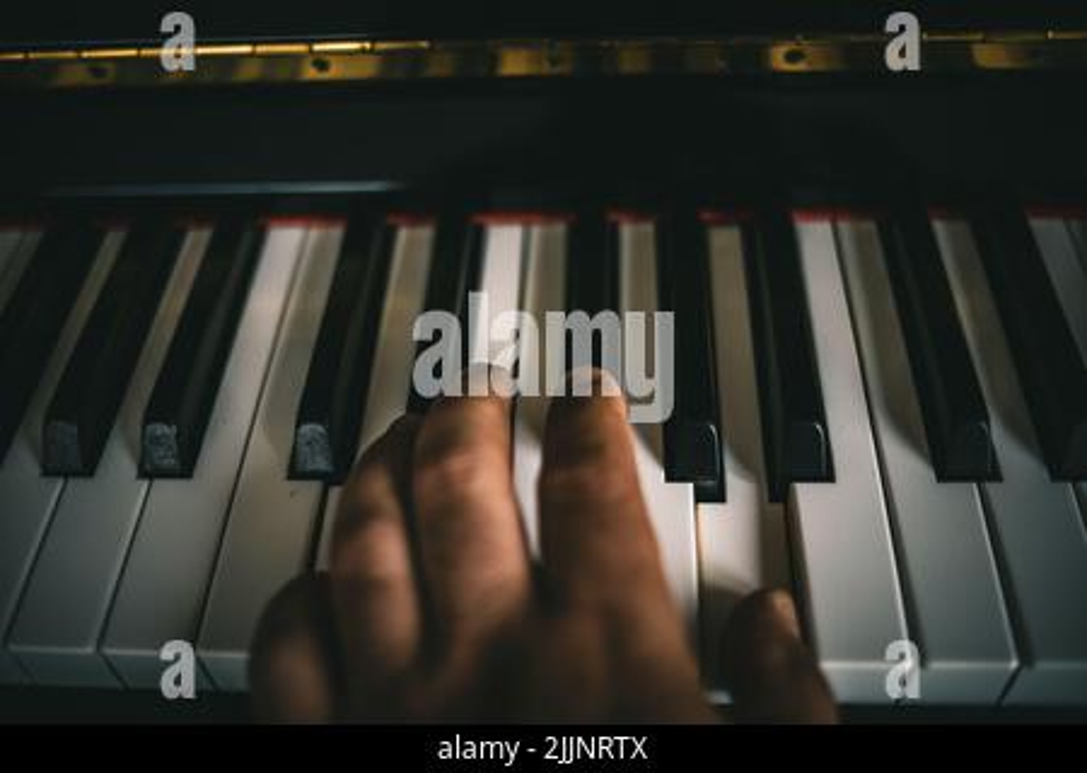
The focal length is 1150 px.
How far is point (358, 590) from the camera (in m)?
0.251
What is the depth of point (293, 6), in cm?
33.6
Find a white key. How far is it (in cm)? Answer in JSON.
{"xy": [928, 503], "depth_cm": 28.8}
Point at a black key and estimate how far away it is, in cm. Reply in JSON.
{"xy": [783, 356], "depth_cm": 30.5}
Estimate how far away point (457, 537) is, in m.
0.254
